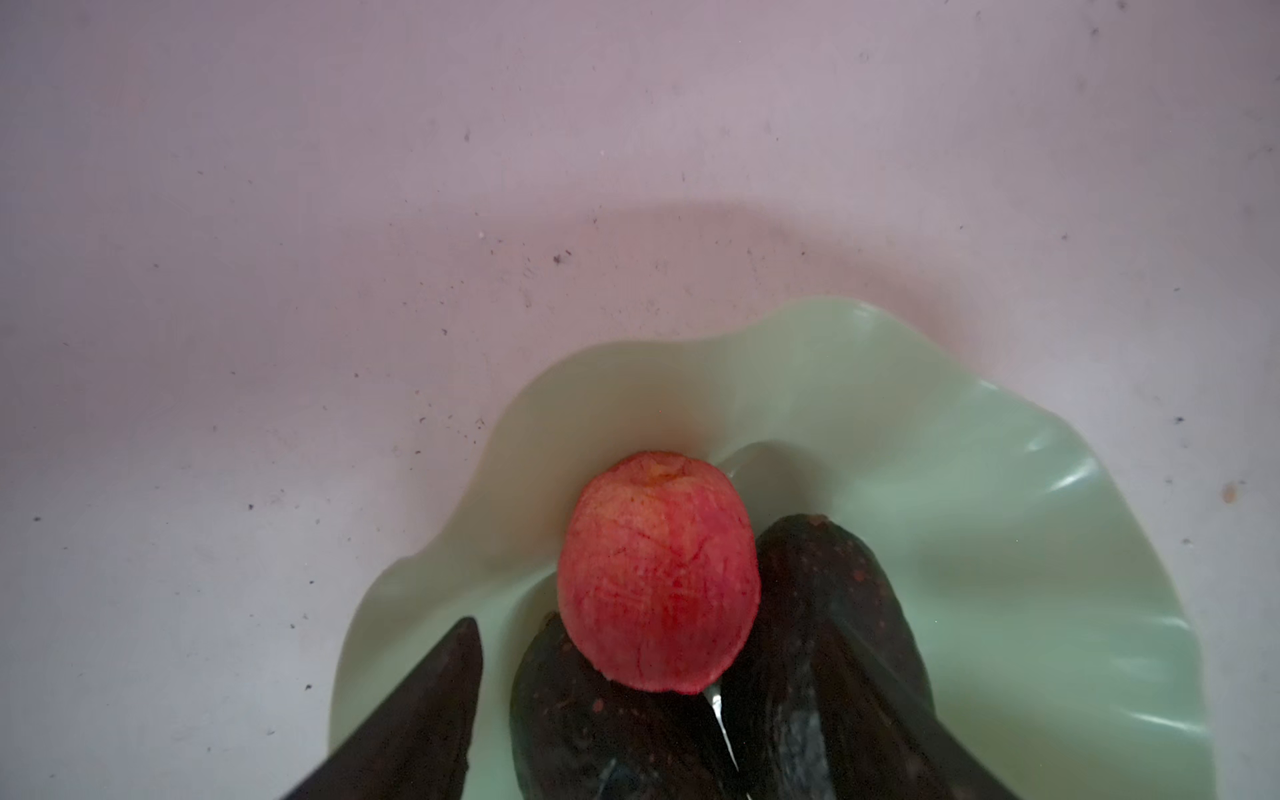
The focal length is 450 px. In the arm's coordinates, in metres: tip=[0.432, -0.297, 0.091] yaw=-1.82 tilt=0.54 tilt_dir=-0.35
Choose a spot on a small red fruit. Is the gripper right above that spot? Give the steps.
Small red fruit: pixel (660, 576)
Going straight down, the gripper lands at: (637, 633)
Error right in the picture ≈ 0.005 m
Error up in the picture ≈ 0.013 m
Picture right, in the arm's axes = (cos(yaw), sin(yaw)) = (cos(-1.82), sin(-1.82)) = (-0.247, -0.969)
Picture up, in the arm's axes = (-sin(yaw), cos(yaw)) = (0.969, -0.247)
Move = error right × picture right + error up × picture up = 0.005 × (-0.247, -0.969) + 0.013 × (0.969, -0.247) = (0.011, -0.008) m
Target = tip + move = (0.432, -0.297) + (0.011, -0.008) = (0.443, -0.305) m
Distance to move = √(0.011² + (-0.008)²) = 0.014 m
Lined up (within 0.02 m)? 0.014 < 0.02, so yes
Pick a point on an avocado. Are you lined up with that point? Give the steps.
Avocado: pixel (607, 740)
Going straight down, the gripper lands at: (637, 633)
Error right in the picture ≈ -0.007 m
Error up in the picture ≈ -0.033 m
Picture right, in the arm's axes = (cos(yaw), sin(yaw)) = (cos(-1.82), sin(-1.82)) = (-0.247, -0.969)
Picture up, in the arm's axes = (-sin(yaw), cos(yaw)) = (0.969, -0.247)
Move = error right × picture right + error up × picture up = -0.007 × (-0.247, -0.969) + (-0.033) × (0.969, -0.247) = (-0.030, 0.015) m
Target = tip + move = (0.432, -0.297) + (-0.030, 0.015) = (0.402, -0.282) m
Distance to move = √((-0.030)² + 0.015²) = 0.034 m
Lined up (within 0.02 m)? 0.034 ≥ 0.02, so no
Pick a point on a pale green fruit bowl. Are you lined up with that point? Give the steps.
Pale green fruit bowl: pixel (847, 426)
Going straight down, the gripper lands at: (637, 633)
Error right in the picture ≈ 0.065 m
Error up in the picture ≈ 0.044 m
Picture right, in the arm's axes = (cos(yaw), sin(yaw)) = (cos(-1.82), sin(-1.82)) = (-0.247, -0.969)
Picture up, in the arm's axes = (-sin(yaw), cos(yaw)) = (0.969, -0.247)
Move = error right × picture right + error up × picture up = 0.065 × (-0.247, -0.969) + 0.044 × (0.969, -0.247) = (0.027, -0.074) m
Target = tip + move = (0.432, -0.297) + (0.027, -0.074) = (0.459, -0.371) m
Distance to move = √(0.027² + (-0.074)²) = 0.079 m
Lined up (within 0.02 m)? 0.079 ≥ 0.02, so no
